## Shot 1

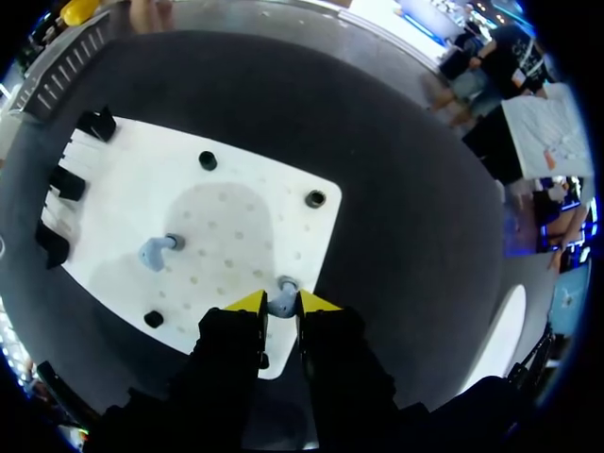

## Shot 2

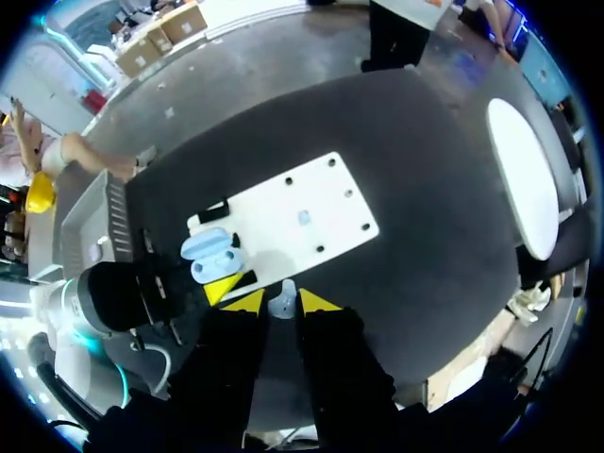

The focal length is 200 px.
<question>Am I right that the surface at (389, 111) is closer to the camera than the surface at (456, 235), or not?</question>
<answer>No</answer>
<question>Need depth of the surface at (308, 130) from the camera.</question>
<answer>Approximately 348 mm</answer>
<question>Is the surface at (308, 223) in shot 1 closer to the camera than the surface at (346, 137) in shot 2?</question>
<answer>Yes</answer>
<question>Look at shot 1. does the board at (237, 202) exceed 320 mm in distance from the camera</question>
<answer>No</answer>
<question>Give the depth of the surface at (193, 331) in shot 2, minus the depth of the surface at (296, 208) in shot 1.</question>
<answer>157 mm</answer>
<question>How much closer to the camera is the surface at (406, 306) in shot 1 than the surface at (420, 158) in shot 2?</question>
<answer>167 mm</answer>
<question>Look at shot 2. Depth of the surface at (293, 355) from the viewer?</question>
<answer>Approximately 275 mm</answer>
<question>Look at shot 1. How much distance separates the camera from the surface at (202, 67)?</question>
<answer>Approximately 149 mm</answer>
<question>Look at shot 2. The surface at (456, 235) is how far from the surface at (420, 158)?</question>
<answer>Approximately 162 mm</answer>
